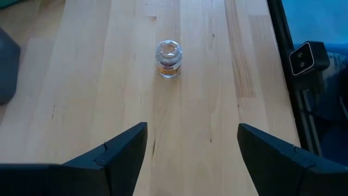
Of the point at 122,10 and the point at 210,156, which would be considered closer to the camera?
the point at 210,156

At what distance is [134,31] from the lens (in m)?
0.340

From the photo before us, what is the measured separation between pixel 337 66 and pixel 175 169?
2.081 feet

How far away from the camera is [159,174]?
25.6 centimetres

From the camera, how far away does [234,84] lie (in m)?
0.309

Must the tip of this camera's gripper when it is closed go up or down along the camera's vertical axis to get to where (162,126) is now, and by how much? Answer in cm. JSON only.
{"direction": "down", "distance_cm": 2.3}

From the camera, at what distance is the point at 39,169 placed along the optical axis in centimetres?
3.5

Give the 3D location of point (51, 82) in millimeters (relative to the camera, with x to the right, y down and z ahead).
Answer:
(-212, -30, 299)

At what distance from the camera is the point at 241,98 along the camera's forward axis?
0.301 meters

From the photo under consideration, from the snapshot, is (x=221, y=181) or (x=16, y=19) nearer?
(x=221, y=181)

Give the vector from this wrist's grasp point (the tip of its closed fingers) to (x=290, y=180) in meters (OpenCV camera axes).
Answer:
(0.032, 0.010, -0.046)

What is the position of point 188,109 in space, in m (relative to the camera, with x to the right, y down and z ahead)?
(0.021, 0.016, 0.291)

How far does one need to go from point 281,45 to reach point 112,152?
0.379 m

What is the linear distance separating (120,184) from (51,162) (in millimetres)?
254

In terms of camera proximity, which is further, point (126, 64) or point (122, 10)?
point (122, 10)

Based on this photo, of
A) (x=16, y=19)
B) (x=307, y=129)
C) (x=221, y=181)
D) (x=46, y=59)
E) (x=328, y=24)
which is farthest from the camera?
(x=328, y=24)

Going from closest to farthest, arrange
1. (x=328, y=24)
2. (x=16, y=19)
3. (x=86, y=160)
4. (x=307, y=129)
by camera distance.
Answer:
1. (x=86, y=160)
2. (x=307, y=129)
3. (x=16, y=19)
4. (x=328, y=24)

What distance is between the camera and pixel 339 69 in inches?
21.85

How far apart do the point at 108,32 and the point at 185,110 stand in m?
0.213

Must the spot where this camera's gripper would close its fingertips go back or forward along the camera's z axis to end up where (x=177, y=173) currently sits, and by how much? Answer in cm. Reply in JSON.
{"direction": "forward", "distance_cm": 14.9}

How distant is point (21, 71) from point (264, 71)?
1.418 ft

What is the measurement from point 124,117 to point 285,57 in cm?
31.1

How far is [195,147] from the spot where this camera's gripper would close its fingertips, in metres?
0.172

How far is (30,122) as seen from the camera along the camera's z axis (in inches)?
10.87

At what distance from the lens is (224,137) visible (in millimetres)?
278

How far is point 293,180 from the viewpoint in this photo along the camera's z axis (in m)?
0.062

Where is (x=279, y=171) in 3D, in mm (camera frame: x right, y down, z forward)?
(41, 29, 69)
